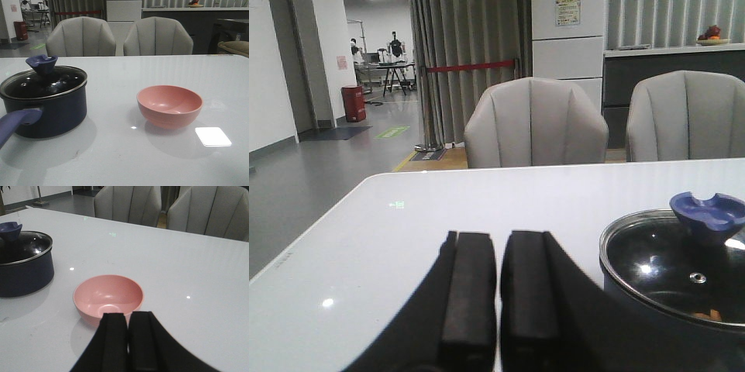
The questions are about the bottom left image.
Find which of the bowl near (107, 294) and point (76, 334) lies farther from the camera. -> the bowl near (107, 294)
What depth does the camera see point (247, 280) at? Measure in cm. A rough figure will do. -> 53 centimetres
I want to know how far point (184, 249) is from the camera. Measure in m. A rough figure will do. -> 0.69 metres
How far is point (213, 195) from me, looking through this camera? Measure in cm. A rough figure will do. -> 114 centimetres
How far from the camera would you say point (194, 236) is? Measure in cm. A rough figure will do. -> 80 centimetres
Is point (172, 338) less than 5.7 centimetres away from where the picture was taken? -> no
